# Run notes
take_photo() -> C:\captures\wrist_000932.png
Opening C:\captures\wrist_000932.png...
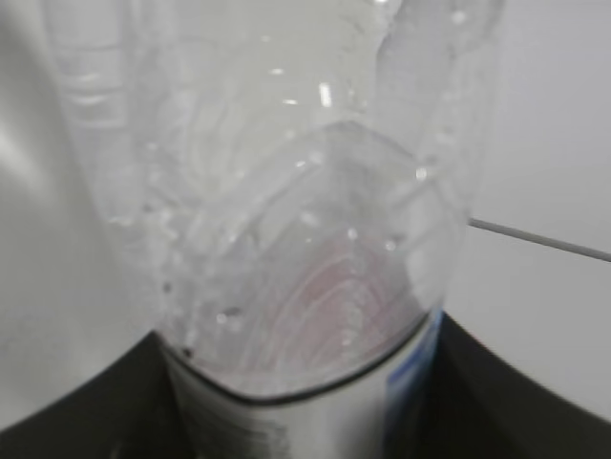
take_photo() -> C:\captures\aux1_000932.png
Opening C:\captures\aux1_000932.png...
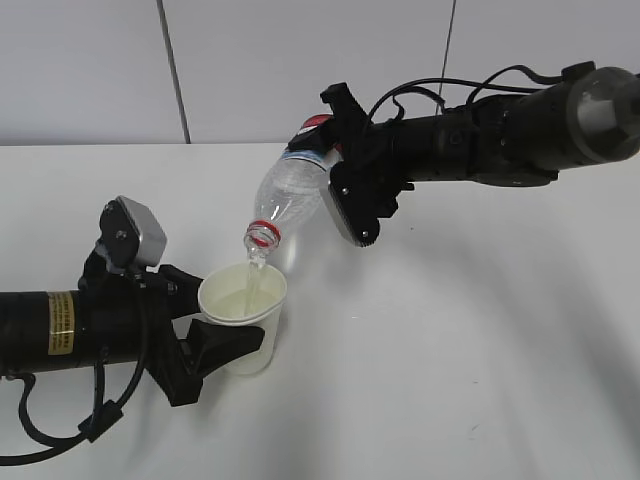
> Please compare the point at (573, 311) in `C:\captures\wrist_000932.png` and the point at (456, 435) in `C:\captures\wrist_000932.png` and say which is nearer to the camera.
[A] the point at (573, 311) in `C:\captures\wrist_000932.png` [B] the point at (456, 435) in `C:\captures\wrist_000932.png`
B
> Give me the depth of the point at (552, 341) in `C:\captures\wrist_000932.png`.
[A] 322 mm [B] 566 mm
A
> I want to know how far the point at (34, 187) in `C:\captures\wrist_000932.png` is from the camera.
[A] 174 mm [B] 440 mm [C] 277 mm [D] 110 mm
A
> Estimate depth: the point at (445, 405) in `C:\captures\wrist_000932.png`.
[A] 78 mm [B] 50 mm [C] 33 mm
A
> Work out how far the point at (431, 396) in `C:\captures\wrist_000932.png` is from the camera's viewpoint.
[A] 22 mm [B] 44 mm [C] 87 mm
C
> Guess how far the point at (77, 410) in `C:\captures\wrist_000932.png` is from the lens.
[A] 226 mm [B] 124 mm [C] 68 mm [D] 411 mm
C
